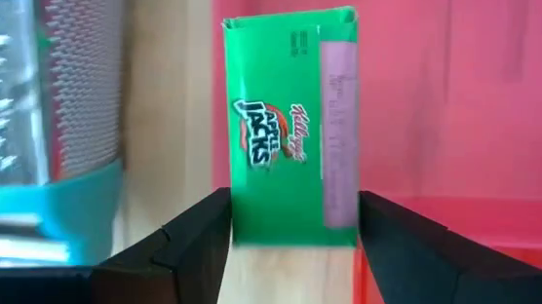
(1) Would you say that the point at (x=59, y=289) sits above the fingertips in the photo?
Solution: no
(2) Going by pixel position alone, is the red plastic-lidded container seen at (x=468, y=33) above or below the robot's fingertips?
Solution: above
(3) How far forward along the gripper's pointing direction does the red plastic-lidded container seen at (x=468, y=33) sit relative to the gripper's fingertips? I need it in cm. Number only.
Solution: 11.4
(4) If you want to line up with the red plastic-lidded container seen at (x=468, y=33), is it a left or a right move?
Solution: right
